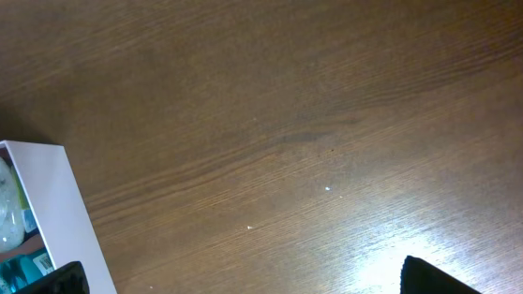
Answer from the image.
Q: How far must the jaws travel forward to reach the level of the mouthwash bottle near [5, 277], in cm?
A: 10.3 cm
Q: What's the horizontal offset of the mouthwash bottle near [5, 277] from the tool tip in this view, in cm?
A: 17.6 cm to the left
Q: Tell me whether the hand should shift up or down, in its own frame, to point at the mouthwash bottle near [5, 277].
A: down
